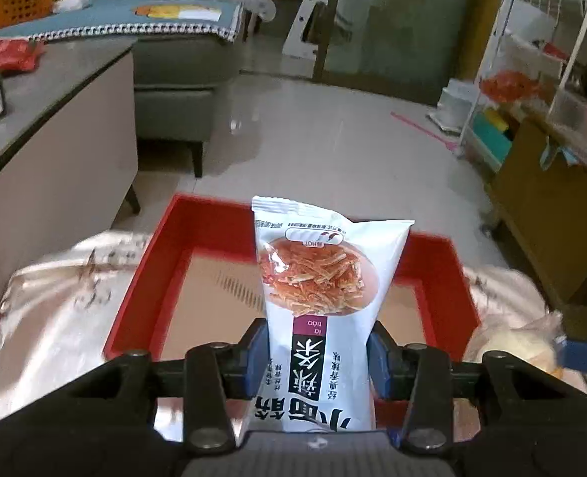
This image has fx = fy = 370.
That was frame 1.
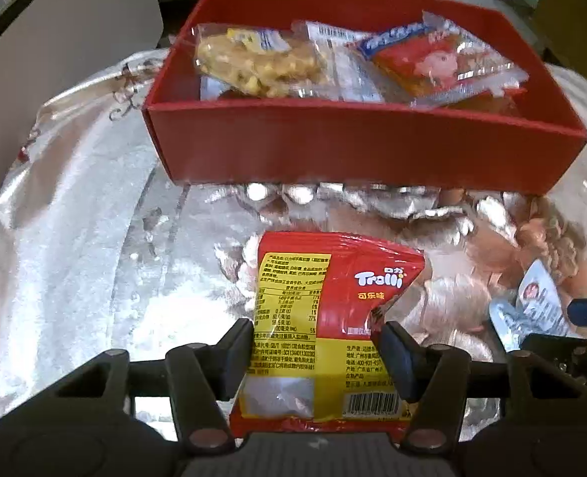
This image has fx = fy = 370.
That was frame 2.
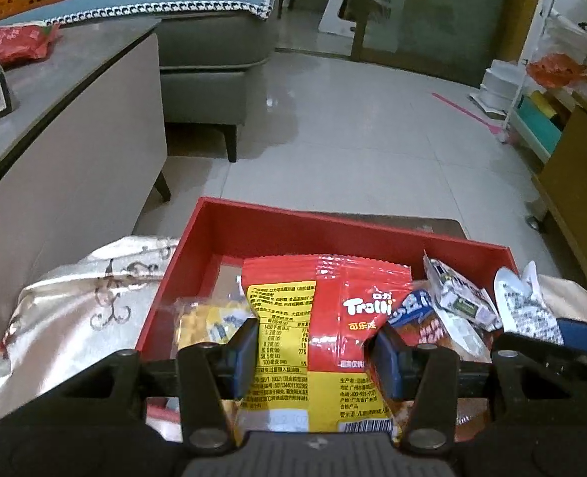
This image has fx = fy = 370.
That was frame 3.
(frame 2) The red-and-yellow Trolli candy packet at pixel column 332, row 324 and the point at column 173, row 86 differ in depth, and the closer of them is the red-and-yellow Trolli candy packet at pixel column 332, row 324.
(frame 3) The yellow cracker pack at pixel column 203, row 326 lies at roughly twenty-one centimetres from the camera.
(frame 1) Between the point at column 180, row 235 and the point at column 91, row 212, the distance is twenty-seven centimetres.
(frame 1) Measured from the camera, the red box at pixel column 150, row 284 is twenty-nine centimetres away.
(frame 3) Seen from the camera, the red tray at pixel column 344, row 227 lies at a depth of thirty-one centimetres.
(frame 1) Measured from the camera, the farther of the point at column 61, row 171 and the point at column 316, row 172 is the point at column 316, row 172.
